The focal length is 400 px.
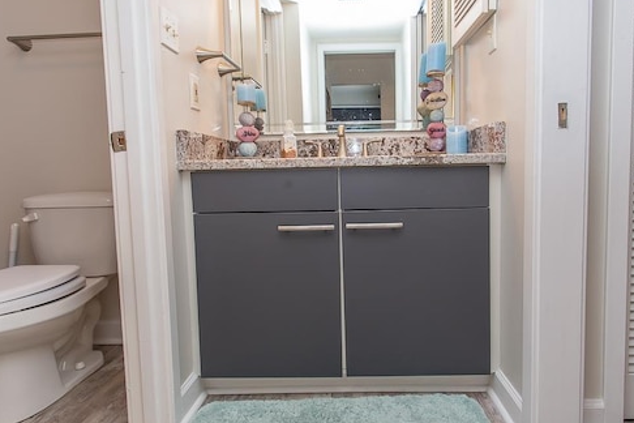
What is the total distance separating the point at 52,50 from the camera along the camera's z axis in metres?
1.86

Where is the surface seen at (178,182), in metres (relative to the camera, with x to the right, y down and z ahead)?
(-0.45, -0.10, 1.33)

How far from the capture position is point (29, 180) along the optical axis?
1.95m

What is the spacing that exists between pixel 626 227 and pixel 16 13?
99.7 inches

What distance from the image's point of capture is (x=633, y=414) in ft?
3.76

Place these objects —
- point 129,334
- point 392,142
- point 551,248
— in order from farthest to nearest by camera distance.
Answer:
1. point 392,142
2. point 129,334
3. point 551,248

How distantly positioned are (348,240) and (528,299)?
1.85ft

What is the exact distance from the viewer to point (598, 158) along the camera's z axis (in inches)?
40.6

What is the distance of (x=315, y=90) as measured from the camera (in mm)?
1864

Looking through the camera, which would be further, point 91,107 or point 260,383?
point 91,107

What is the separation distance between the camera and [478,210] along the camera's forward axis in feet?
4.14

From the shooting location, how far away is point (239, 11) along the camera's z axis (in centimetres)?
187

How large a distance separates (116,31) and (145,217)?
52 cm

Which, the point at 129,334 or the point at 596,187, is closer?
the point at 596,187

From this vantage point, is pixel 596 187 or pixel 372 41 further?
pixel 372 41

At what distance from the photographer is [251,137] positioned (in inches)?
65.2

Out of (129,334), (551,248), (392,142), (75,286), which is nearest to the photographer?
(551,248)

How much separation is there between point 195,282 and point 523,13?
1.31 metres

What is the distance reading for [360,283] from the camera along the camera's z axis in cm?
133

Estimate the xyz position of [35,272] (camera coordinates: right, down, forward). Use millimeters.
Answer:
(-989, 213, 1490)

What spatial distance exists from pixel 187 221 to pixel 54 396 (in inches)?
31.8

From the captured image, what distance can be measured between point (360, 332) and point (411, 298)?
21cm

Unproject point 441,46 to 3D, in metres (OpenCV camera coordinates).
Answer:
(0.49, -0.65, 1.51)
